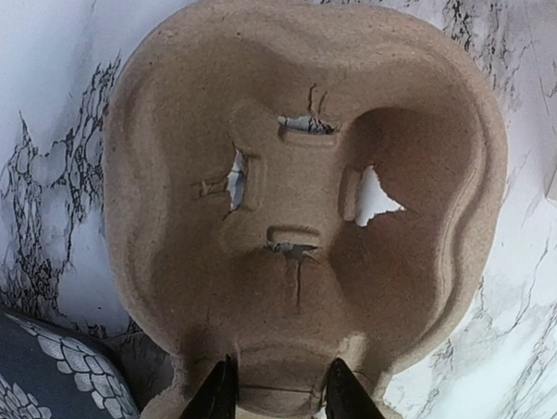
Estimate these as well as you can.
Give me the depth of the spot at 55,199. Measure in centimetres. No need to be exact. 12
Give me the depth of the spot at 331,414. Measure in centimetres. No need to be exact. 8
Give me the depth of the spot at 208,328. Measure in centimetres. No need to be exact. 9
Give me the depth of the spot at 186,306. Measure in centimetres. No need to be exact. 9
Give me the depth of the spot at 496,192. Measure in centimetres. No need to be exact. 7
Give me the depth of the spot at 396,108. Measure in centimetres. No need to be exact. 8
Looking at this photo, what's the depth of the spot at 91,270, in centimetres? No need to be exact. 12
